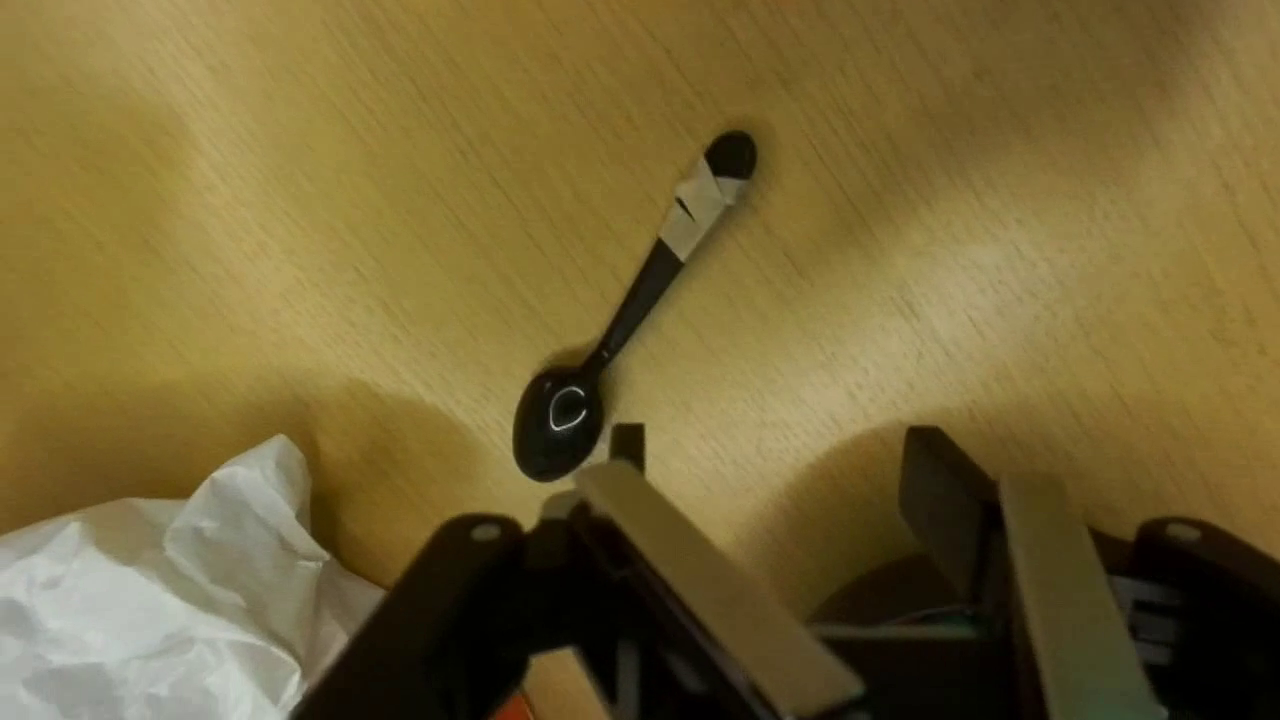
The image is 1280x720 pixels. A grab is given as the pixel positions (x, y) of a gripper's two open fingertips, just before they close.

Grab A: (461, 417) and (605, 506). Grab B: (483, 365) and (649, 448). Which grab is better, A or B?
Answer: B

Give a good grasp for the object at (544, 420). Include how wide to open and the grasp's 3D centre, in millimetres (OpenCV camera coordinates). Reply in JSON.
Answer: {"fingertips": [[484, 399], [639, 390]], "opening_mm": 63, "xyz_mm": [-32, 12, 282]}

